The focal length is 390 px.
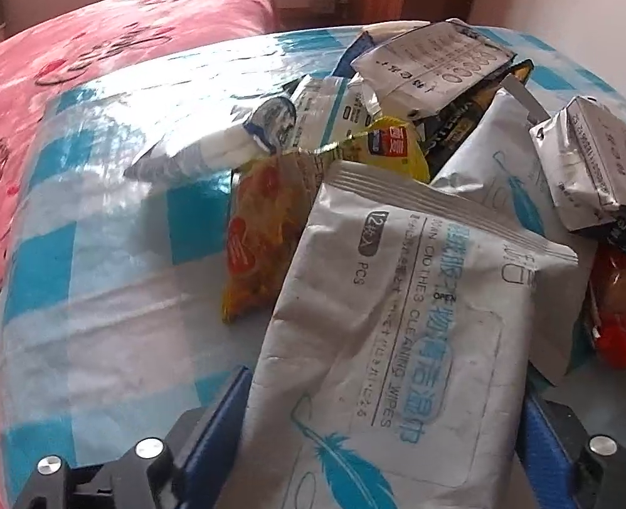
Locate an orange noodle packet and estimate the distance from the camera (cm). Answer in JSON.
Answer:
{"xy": [257, 236], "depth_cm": 14.2}

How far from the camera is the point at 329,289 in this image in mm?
105

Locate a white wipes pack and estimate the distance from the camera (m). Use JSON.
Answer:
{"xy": [382, 349], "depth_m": 0.096}

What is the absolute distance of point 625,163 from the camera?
0.120m

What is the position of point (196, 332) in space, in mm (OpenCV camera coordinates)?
(-46, 29, 142)

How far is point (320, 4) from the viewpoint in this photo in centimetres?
206.9

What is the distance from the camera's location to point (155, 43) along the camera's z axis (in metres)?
0.597

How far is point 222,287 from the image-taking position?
156 millimetres

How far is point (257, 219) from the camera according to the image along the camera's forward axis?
0.142 m

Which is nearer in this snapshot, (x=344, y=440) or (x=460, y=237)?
(x=344, y=440)

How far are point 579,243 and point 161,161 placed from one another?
18.9cm

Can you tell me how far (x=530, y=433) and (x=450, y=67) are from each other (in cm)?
19.1

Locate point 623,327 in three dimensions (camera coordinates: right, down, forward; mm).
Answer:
(129, 30, 120)

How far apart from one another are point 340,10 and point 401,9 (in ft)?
3.266

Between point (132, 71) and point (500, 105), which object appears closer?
point (500, 105)

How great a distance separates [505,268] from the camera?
0.098m

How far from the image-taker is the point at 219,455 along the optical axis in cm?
8.0

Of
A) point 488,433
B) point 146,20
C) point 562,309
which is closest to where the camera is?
point 488,433

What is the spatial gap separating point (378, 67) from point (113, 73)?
284 mm
